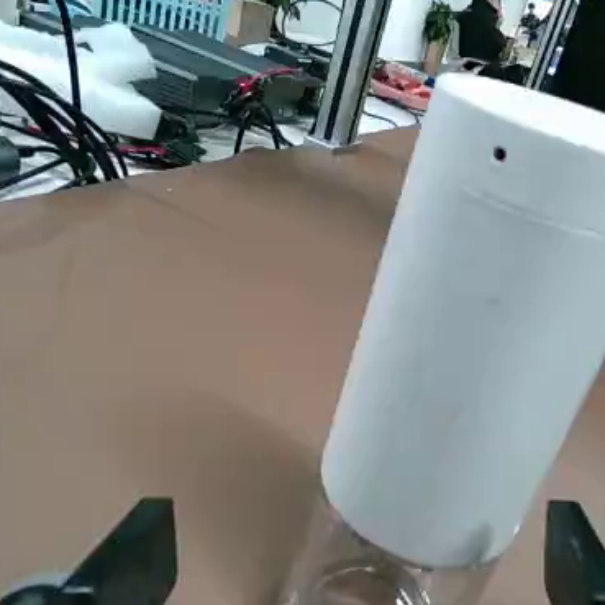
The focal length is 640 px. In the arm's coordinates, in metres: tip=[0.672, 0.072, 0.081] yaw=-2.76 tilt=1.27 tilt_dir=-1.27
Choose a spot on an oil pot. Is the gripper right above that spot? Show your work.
Oil pot: at (502, 310)
Going straight down, the gripper lands at: (364, 508)
Offset right in the picture ≈ 0.014 m
Offset up in the picture ≈ -0.002 m
Picture right, in the arm's axes = (cos(yaw), sin(yaw)) = (cos(-2.76), sin(-2.76)) = (-0.928, -0.372)
Picture up, in the arm's axes = (-sin(yaw), cos(yaw)) = (0.372, -0.928)
Move = offset right · picture right + offset up · picture up = 0.014 · (-0.928, -0.372) + (-0.002) · (0.372, -0.928) = (-0.014, -0.003) m
New position = tip + move = (0.672, 0.072) + (-0.014, -0.003) = (0.658, 0.069) m
Length of the move = √((-0.014)² + (-0.003)²) = 0.014 m
Lined up (within 0.02 m)? 0.014 < 0.02, so yes
